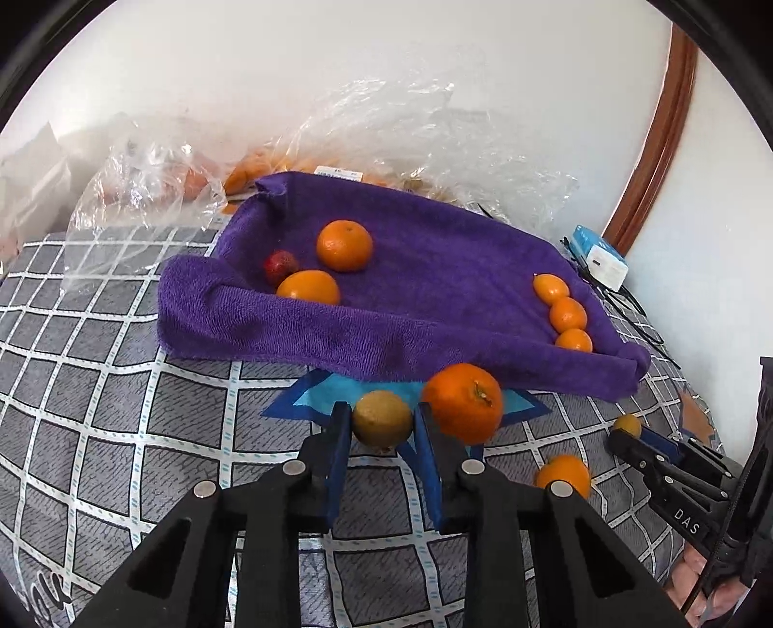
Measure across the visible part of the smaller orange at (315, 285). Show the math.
True span ~ 3.1 cm
Endpoints: (283, 280), (339, 290)
Span in pixels = sqrt((339 - 283)**2 + (290 - 280)**2) = 57 px
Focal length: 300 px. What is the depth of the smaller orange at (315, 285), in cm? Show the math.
Depth = focal length * true span / span in pixels = 300 * 3.1 / 57 = 16.3 cm
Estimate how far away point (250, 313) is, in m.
0.126
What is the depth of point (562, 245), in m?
0.486
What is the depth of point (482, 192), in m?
0.342
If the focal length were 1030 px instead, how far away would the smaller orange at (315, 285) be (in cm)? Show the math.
Depth = focal length * true span / span in pixels = 1030 * 3.1 / 57 = 56.0 cm
